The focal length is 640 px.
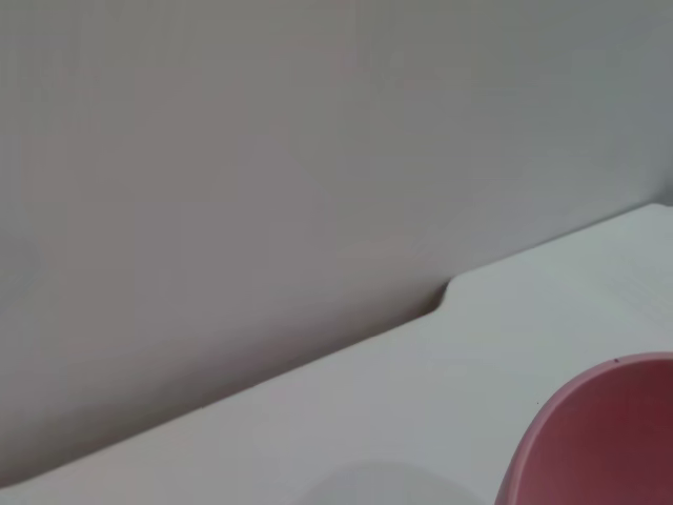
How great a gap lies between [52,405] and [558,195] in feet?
1.432

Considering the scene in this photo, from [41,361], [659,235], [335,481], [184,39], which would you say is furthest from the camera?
[659,235]

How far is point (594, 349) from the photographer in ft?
1.640

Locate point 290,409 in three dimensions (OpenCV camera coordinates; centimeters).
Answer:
(-2.3, 9.3, 38.5)

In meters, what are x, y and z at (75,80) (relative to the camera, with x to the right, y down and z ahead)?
(-0.091, -0.063, 0.232)

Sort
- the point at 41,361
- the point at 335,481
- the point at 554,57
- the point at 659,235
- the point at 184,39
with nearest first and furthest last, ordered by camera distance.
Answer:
the point at 184,39
the point at 41,361
the point at 335,481
the point at 554,57
the point at 659,235

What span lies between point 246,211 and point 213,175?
3.6 centimetres

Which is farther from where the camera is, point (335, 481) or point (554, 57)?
point (554, 57)

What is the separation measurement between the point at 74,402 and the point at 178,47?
0.196 meters

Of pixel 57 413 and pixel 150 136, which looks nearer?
pixel 150 136

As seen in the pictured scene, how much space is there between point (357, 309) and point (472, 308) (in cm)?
10.0

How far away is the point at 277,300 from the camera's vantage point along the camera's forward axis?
39.6cm

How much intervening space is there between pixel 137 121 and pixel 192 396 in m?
0.202

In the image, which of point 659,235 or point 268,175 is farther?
point 659,235

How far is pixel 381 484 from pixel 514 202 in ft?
0.870

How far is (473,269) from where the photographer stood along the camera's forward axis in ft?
1.800

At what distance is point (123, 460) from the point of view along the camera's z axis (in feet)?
1.098

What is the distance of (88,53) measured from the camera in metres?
0.229

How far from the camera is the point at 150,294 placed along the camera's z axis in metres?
0.324

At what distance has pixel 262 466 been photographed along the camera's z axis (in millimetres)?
350

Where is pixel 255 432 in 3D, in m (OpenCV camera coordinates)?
(-0.042, 0.101, 0.366)

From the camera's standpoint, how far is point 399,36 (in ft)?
1.051

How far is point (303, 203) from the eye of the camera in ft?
1.164
